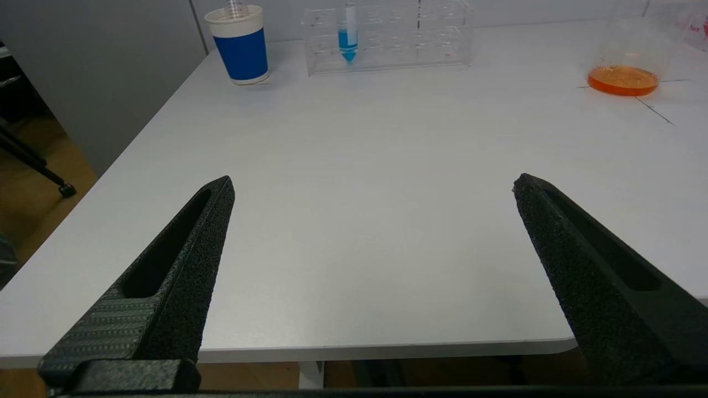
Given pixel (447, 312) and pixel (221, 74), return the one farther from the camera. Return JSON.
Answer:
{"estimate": "pixel (221, 74)"}
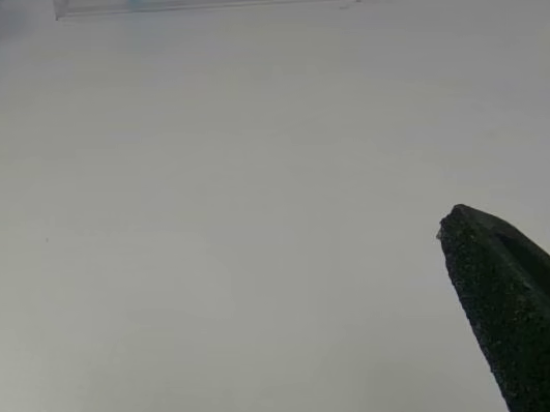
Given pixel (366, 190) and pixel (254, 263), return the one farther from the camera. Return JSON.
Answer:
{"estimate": "pixel (366, 190)"}
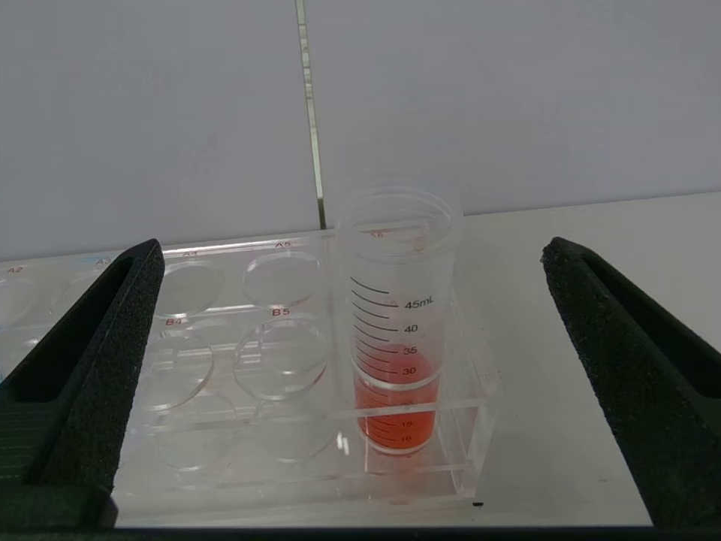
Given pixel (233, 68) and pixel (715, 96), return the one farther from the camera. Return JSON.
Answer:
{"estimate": "pixel (715, 96)"}
